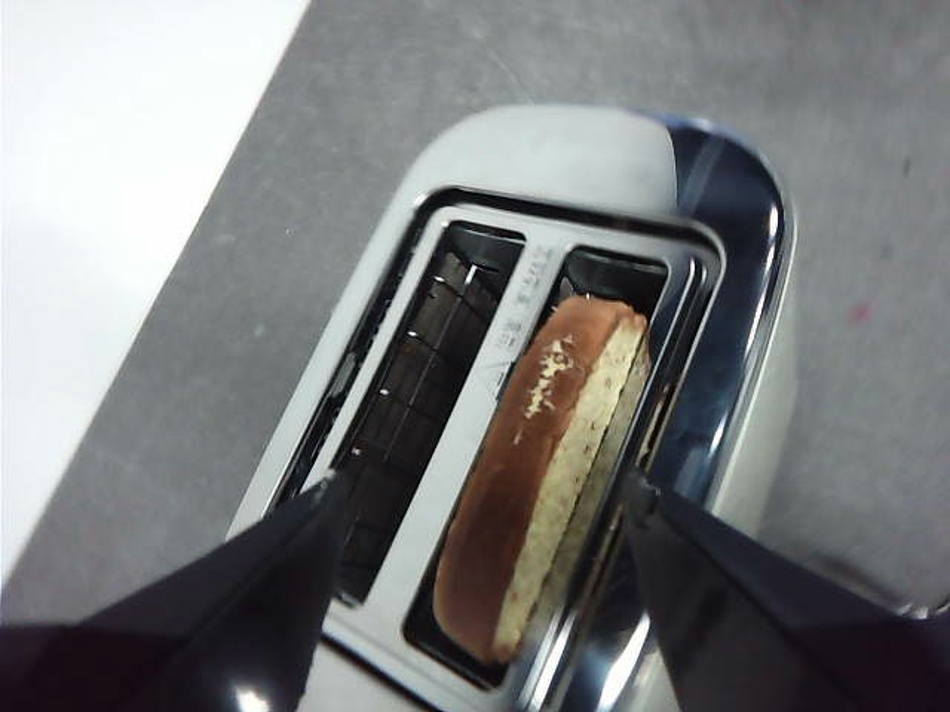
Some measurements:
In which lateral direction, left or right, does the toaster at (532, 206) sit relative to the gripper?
right
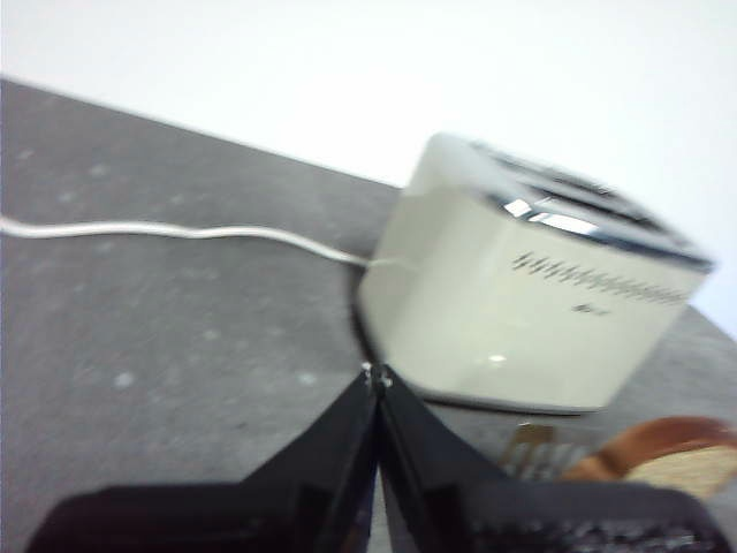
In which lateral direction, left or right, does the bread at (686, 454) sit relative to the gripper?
right
